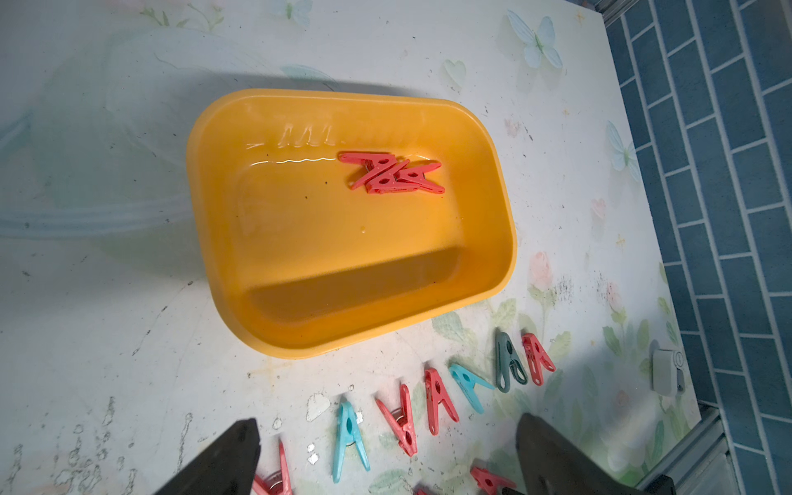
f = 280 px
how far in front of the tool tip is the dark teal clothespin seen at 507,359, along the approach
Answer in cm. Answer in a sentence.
In the pointing direction, the distance still to close between the jaws and the dark teal clothespin seen at 507,359 is 16.2 cm.
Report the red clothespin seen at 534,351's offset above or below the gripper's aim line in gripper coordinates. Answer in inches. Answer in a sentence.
The up/down move of the end effector in its own frame that lines it up with the red clothespin seen at 534,351 is 5.7 in down.
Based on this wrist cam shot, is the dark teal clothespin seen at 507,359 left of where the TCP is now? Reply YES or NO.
NO.
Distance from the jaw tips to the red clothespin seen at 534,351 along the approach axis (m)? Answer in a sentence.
The forward distance from the fingertips along the gripper's pointing direction to the red clothespin seen at 534,351 is 0.183 m.
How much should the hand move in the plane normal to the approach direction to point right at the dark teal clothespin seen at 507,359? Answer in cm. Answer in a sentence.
To line the gripper up with the dark teal clothespin seen at 507,359 in its own frame, it should move 13.0 cm to the right and 13.5 cm down.
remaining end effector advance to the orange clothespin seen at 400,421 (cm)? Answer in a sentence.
The orange clothespin seen at 400,421 lies ahead of the gripper tips, along the gripper axis, by 10.4 cm.
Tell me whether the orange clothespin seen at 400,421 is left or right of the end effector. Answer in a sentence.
To bring the tool in line with the orange clothespin seen at 400,421, nudge it right.
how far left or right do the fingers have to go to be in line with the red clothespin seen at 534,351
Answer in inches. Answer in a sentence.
Relative to the jaws, the side-to-side position of the red clothespin seen at 534,351 is 6.8 in to the right.
